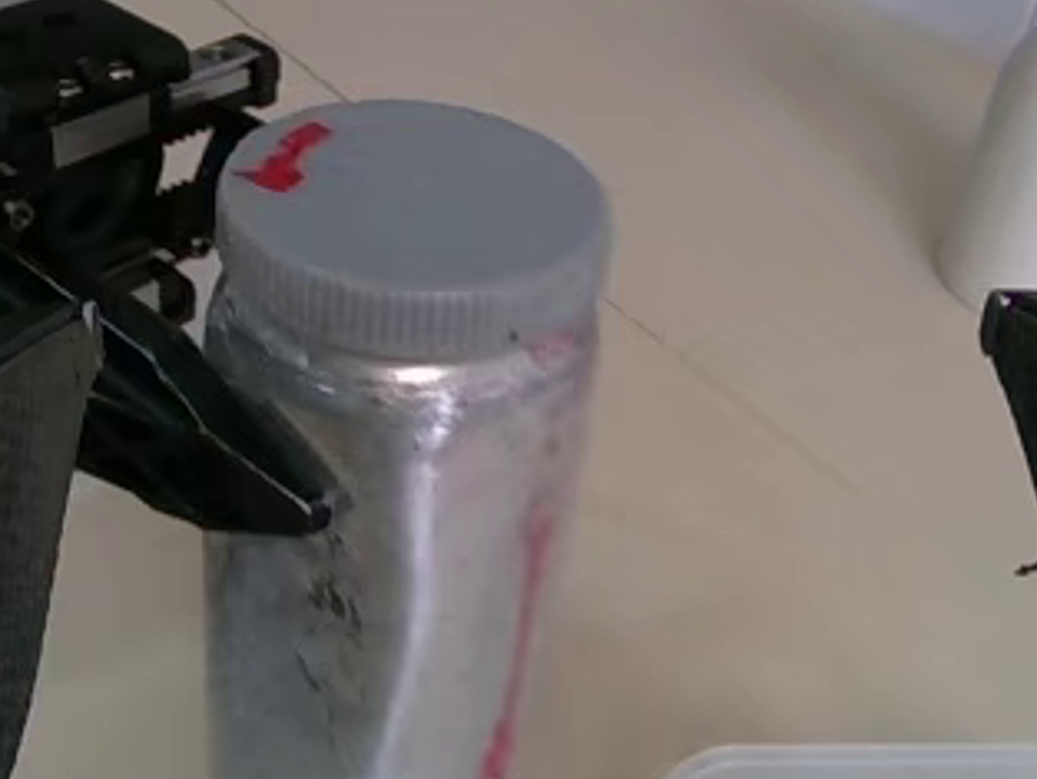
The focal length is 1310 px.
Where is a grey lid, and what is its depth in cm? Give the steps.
Location: (405, 230)
Opposite edges: (220, 230), (611, 230)
Size in the image = 611 − 220 = 391 px
Real size ≈ 5.7 cm
Distance = focal length × real size ÷ size in the image = 1310 × 5.7 ÷ 391 = 19.1 cm
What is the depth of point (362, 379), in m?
0.180
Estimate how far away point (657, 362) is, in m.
0.488
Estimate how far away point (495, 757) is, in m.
0.240
